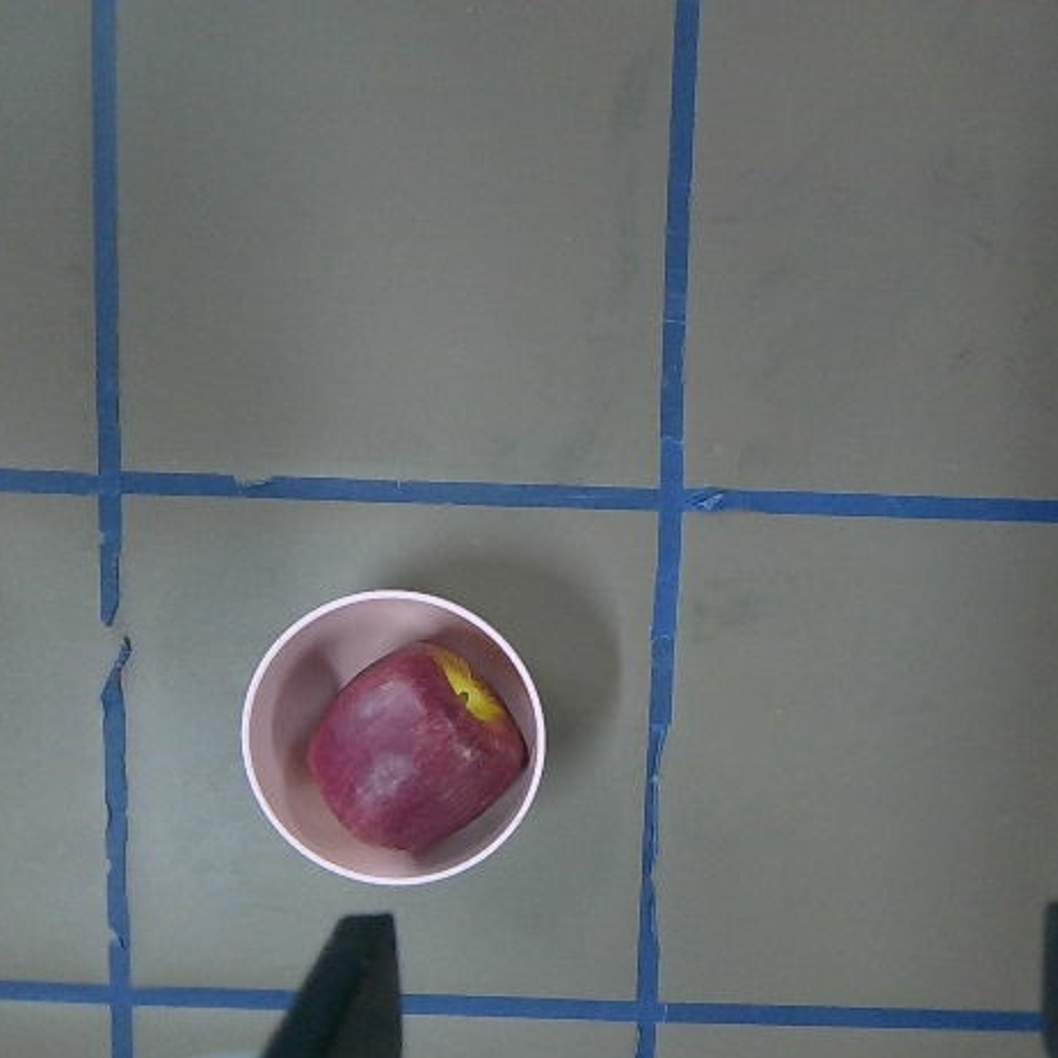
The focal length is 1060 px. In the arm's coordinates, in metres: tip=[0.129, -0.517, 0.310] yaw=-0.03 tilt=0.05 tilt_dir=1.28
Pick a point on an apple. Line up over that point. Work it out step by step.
Apple: at (419, 748)
Spot straight below the gripper: (660, 643)
Error right in the picture ≈ -0.095 m
Error up in the picture ≈ -0.029 m
Picture right, in the arm's axes = (cos(yaw), sin(yaw)) = (cos(-0.03), sin(-0.03)) = (1.000, -0.030)
Picture up, in the arm's axes = (-sin(yaw), cos(yaw)) = (0.030, 1.000)
Move = error right · picture right + error up · picture up = -0.095 · (1.000, -0.030) + (-0.029) · (0.030, 1.000) = (-0.096, -0.026) m
Goal = tip + move = (0.129, -0.517) + (-0.096, -0.026) = (0.033, -0.543) m
Distance to move = √((-0.096)² + (-0.026)²) = 0.099 m
Lined up before moving (within 0.02 m)? 0.099 ≥ 0.02, so no
